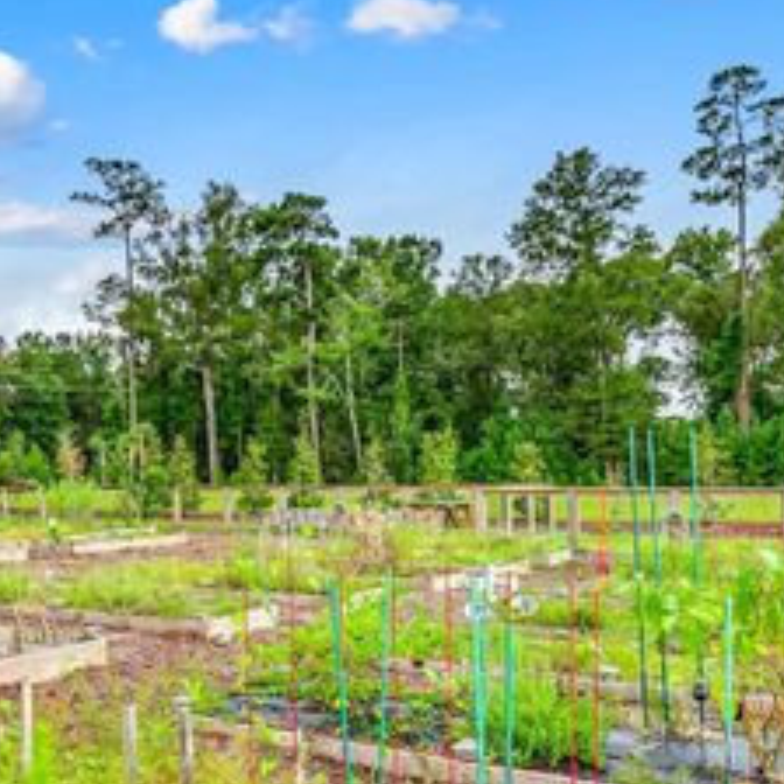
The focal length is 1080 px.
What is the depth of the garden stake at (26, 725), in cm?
359.0
